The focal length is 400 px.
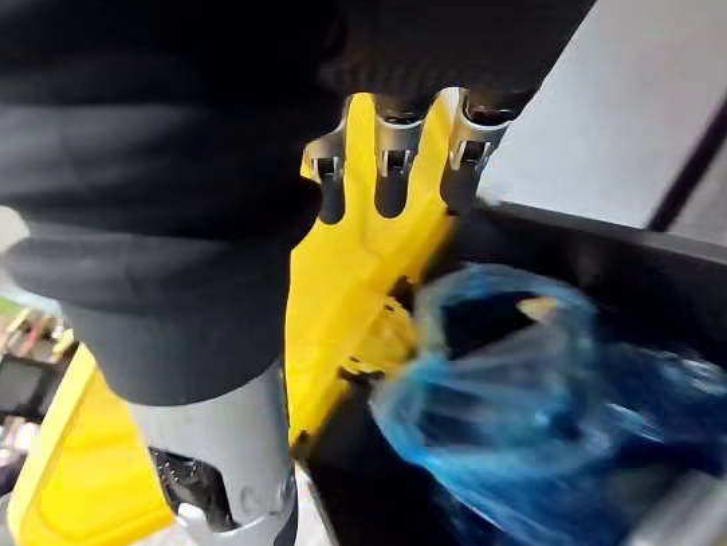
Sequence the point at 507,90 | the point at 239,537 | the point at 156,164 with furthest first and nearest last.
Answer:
the point at 507,90 > the point at 239,537 > the point at 156,164

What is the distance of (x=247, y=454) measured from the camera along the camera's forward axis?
6.1 centimetres

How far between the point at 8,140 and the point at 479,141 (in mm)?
132

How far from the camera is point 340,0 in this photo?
0.05m

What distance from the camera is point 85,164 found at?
1.63 inches

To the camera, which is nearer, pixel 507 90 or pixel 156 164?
pixel 156 164

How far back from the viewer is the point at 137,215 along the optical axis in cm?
4.4

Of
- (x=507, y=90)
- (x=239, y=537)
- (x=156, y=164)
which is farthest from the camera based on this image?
(x=507, y=90)

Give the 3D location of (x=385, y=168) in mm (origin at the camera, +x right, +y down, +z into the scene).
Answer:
(9, -43, 170)

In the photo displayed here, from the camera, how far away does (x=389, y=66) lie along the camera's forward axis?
7.2 cm

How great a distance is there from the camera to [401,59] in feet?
0.23

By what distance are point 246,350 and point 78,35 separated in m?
0.04

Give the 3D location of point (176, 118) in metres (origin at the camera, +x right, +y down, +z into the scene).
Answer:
(-0.019, -0.016, 0.041)

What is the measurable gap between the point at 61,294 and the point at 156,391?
0.055 ft

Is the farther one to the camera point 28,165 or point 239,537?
point 239,537

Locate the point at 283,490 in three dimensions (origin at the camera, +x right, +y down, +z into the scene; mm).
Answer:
(-14, 39, 69)

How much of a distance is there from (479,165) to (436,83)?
88 millimetres

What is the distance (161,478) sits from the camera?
60 millimetres

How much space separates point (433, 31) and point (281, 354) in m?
0.06

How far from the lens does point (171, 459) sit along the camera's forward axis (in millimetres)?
57

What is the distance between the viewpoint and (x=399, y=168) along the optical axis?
17.1cm

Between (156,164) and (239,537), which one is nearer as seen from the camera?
(156,164)

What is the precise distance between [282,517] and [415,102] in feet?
0.38
